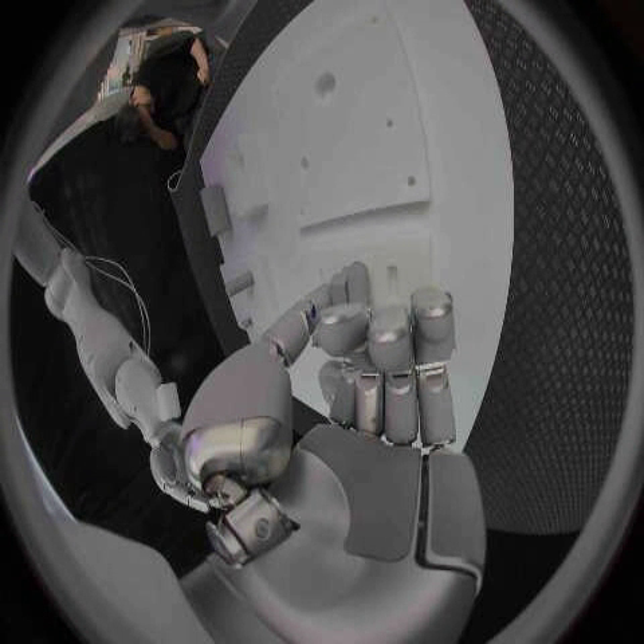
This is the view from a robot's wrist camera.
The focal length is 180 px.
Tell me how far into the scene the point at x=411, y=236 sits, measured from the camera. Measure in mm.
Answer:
Somewhere near 98 mm.
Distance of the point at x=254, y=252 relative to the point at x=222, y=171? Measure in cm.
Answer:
It comes to 11.1 cm.
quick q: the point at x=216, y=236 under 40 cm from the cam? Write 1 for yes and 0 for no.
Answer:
1
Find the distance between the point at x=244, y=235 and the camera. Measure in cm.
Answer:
Close to 21.6 cm.
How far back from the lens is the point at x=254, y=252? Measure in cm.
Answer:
Its depth is about 21.7 cm.
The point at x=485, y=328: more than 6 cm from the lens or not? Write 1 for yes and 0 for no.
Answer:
1
